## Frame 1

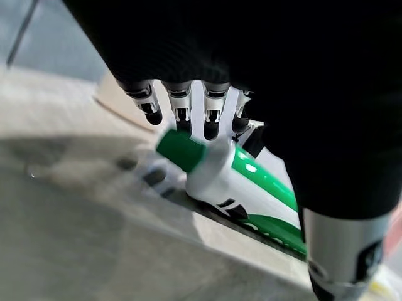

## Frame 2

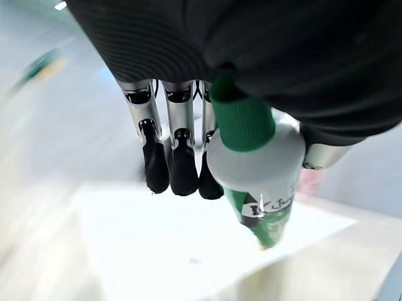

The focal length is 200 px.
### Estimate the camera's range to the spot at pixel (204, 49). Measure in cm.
That's 6.2 cm.

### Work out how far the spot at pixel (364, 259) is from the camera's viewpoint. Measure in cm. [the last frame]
Around 31.5 cm.

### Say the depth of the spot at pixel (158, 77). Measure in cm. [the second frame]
About 8.6 cm.

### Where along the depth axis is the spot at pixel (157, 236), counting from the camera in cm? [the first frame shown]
Maybe 9.9 cm.

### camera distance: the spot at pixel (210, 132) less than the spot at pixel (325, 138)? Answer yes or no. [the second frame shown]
no

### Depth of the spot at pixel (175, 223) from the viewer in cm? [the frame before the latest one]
11.3 cm, roughly.

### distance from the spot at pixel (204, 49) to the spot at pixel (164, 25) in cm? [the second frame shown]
It comes to 1.3 cm.

